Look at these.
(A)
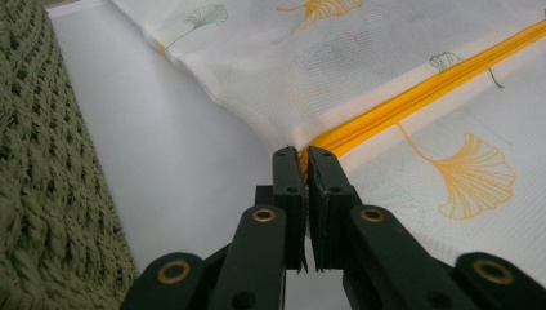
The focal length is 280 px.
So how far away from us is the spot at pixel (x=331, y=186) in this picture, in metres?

I'd say 0.078 m.

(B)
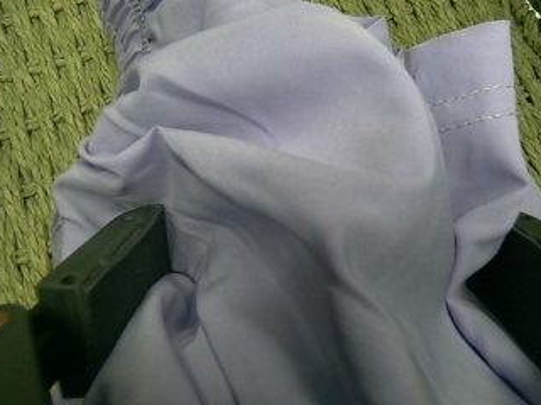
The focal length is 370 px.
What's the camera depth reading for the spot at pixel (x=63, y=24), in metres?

0.156 m or so.

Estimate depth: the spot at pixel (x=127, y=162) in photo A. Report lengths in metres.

It's 0.179 m away.

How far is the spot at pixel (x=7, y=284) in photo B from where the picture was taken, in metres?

0.130 m or so.

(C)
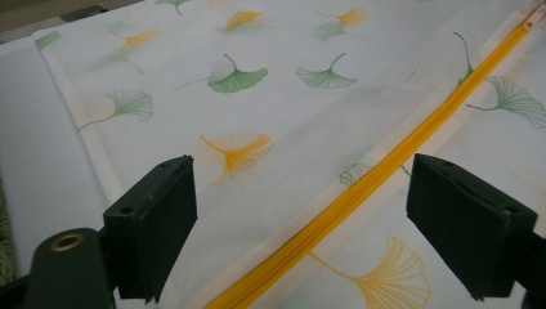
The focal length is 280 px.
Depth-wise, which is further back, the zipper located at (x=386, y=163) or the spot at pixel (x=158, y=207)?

the zipper located at (x=386, y=163)

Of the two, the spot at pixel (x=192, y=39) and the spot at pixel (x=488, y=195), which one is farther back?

The spot at pixel (x=192, y=39) is farther.

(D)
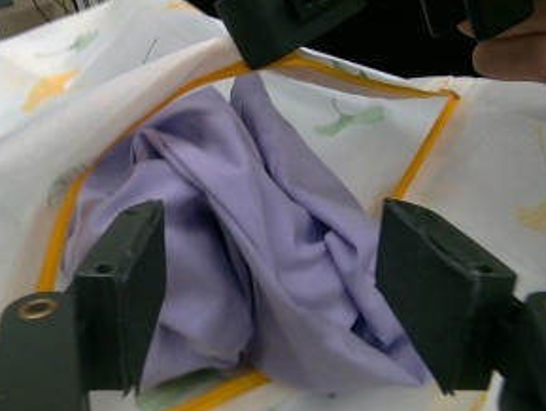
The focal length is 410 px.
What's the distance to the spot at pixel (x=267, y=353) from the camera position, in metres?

0.159 m from the camera.

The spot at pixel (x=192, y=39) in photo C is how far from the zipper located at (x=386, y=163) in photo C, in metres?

Approximately 0.248 m.

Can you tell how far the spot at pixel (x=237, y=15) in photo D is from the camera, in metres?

The camera is 0.117 m from the spot at pixel (x=237, y=15) in photo D.

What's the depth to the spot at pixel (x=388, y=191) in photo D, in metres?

Approximately 0.265 m.

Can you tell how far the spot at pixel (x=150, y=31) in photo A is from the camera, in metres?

It's roughly 0.259 m from the lens.

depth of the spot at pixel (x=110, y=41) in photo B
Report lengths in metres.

Depth: 0.152 m.

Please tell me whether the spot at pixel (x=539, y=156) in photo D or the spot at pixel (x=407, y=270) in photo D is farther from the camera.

It's the spot at pixel (x=539, y=156) in photo D.

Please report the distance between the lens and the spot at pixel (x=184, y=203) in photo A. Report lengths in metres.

I'd say 0.158 m.

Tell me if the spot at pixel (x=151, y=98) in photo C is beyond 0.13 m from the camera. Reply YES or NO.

YES

